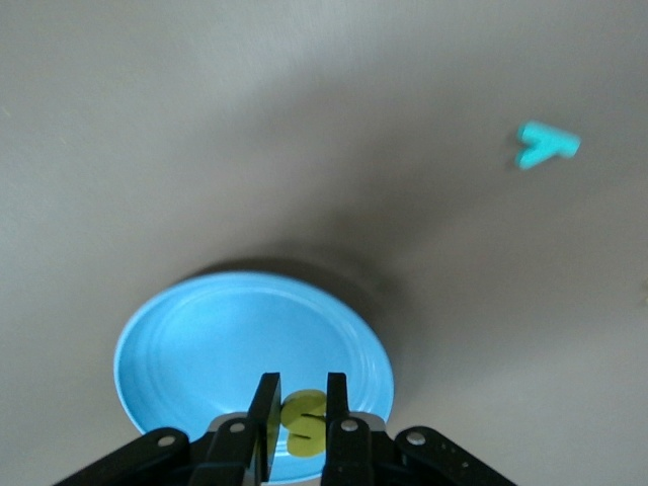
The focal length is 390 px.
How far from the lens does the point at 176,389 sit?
298 millimetres

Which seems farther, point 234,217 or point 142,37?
point 234,217

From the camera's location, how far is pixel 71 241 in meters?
0.261

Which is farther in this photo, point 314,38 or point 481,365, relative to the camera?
point 481,365

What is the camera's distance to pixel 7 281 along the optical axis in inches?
10.79

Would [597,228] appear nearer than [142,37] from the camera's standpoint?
No

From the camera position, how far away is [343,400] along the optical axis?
0.136 meters

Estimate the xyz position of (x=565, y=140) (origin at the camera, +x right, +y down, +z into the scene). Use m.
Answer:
(0.138, -0.062, 0.225)

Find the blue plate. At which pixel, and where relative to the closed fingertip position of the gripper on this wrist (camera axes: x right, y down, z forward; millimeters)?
[193, 350], offset (-87, 13, 122)

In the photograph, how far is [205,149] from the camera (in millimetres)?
235

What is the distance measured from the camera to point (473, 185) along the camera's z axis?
9.54 inches

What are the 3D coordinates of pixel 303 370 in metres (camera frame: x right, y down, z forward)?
(-0.018, 0.091, 0.292)

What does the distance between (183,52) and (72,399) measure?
11.27 inches

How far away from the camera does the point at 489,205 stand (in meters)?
0.247

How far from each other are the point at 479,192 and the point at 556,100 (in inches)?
2.56

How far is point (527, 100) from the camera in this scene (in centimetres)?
22.2

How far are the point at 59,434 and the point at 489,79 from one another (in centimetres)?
42.8
